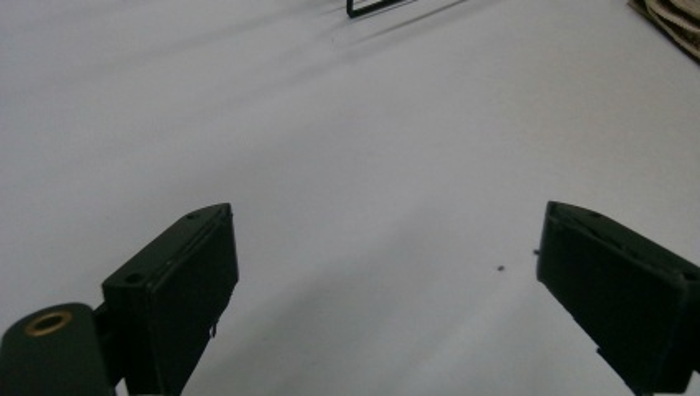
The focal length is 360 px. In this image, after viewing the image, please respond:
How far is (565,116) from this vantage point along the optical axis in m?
0.208

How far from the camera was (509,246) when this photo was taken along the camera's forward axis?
15.5 centimetres

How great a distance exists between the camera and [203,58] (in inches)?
8.20

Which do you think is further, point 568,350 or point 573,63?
point 573,63

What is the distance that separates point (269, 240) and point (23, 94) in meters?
0.153

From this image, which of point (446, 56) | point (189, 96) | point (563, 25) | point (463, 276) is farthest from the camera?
point (563, 25)

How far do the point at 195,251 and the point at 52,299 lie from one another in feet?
0.306

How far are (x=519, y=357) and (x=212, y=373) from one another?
10.7 cm

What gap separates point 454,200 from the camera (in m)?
0.167

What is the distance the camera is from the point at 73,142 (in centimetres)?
16.6

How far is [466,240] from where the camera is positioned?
15.5 cm

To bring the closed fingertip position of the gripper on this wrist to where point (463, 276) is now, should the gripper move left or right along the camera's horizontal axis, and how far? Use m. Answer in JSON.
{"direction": "right", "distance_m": 0.036}

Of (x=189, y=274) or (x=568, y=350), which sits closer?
(x=189, y=274)

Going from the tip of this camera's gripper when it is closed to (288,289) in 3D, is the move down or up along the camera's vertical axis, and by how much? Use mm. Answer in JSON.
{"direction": "down", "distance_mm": 27}

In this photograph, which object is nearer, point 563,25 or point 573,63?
point 573,63

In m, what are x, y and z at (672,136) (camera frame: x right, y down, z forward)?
(0.187, -0.036, 0.207)

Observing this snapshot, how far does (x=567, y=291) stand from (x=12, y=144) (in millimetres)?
224

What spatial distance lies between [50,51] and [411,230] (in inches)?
8.74

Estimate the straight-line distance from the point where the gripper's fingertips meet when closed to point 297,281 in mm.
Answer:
46

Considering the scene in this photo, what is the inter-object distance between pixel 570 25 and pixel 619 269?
0.271 m

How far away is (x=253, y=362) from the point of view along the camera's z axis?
120 millimetres

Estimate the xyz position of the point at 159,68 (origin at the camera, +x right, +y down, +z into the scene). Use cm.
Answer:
(-10.8, -7.3, 20.0)

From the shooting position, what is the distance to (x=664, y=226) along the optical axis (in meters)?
0.168

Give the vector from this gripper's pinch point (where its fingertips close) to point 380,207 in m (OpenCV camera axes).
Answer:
(0.004, -0.004, 0.048)

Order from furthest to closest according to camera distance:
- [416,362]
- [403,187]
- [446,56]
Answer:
[446,56], [403,187], [416,362]

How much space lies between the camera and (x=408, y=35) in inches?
9.51

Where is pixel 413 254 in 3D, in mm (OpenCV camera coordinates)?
(26, 23, 149)
